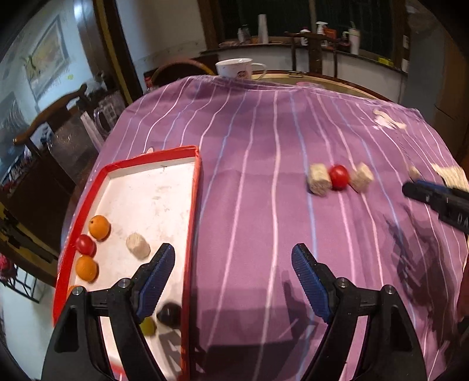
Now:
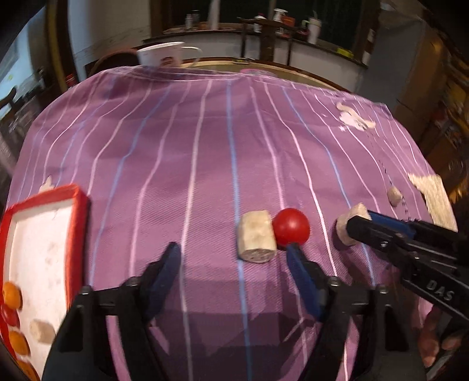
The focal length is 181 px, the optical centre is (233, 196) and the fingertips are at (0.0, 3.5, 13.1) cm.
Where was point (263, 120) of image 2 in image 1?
[318, 119]
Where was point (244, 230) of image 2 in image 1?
[312, 170]
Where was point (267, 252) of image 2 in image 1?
[325, 184]
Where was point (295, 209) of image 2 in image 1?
[341, 166]
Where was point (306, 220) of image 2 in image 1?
[347, 173]
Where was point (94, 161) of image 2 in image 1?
[201, 137]
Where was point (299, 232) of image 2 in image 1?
[344, 177]
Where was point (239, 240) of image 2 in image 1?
[309, 179]
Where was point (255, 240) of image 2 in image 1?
[319, 175]
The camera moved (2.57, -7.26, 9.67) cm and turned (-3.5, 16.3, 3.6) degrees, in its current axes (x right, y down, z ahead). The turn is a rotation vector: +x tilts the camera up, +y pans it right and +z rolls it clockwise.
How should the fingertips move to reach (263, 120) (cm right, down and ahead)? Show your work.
In image 1: (318, 119)
Lens distortion: too large to triangulate
Depth ~ 23.4 cm
Right of the camera ~ 4.2 cm
Down from the camera ~ -10.8 cm
Offset = (right, down, depth) - fingertips = (4.2, -10.8, 23.4) - (0.0, 3.5, 13.1) = (4.2, -14.3, 10.3) cm
If I closed now, would that point be between the fingertips? no
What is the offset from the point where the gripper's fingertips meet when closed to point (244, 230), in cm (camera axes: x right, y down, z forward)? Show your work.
In image 1: (312, 170)
Lens distortion: small
With the camera's turn undone = (312, 170) rotated by (3.5, -16.3, -3.6) degrees = (255, 158)
Parallax in y = 158 - 230 = -72 px
Pixels from centre = 158 - 196 = -38 px
Depth = (focal length * move down - pixels from centre * move ahead) / parallax = (181 * (-7.26) - (-38) * 9.67) / (-72) = (-1314.06 - (-367.46)) / (-72) = -946.6 / (-72) = 13.1 cm
Right of the camera = (x - centre x) * depth / focal length = (244 - 233) * 13.1 / 181 = 0.8 cm
Down from the camera = (y - centre y) * depth / focal length = (230 - 196) * 13.1 / 181 = 2.5 cm
Offset = (right, down, depth) - fingertips = (0.8, 2.5, 13.1) - (0.0, 3.5, 13.1) = (0.8, -1.0, 0.0) cm
If I closed now, would that point be between the fingertips? yes
